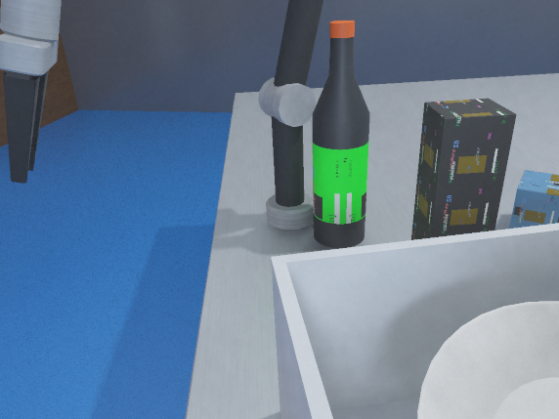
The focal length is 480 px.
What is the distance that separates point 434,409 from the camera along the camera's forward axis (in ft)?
0.872

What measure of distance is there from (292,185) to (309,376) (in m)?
0.478

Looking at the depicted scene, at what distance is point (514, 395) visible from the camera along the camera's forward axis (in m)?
0.286

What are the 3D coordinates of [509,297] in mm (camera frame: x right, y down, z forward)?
(193, 74, 408)

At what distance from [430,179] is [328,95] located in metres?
0.165

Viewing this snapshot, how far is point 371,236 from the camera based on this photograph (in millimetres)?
715

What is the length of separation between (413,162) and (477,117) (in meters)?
0.463

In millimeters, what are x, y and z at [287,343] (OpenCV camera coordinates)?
(5, 87, 311)

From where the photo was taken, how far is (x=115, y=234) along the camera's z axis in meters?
2.248

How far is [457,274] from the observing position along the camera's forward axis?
1.276 ft

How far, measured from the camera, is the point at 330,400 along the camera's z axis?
1.420ft

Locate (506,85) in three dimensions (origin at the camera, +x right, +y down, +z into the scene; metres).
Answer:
(0.687, -0.376, 1.470)

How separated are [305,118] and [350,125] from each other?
8.7 centimetres

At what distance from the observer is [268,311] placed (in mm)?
572

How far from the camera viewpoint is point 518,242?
15.09 inches

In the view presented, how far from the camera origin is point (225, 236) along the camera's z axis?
733mm
